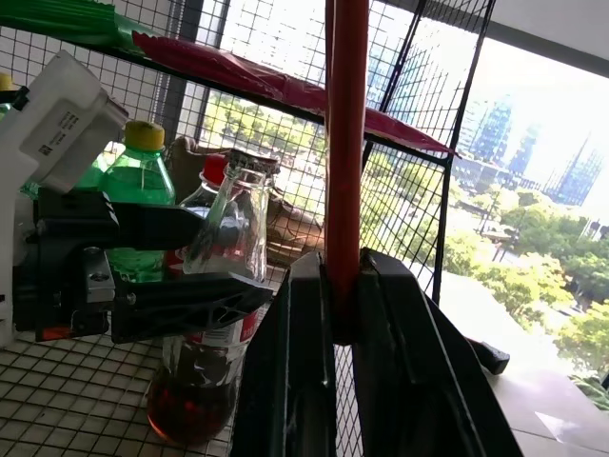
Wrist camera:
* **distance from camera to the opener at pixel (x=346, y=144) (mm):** 76
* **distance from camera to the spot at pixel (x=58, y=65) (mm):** 132
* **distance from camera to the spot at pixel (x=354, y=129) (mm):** 76
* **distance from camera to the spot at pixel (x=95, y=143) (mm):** 155
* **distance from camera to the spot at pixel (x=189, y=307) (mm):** 165
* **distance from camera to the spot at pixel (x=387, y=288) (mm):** 74
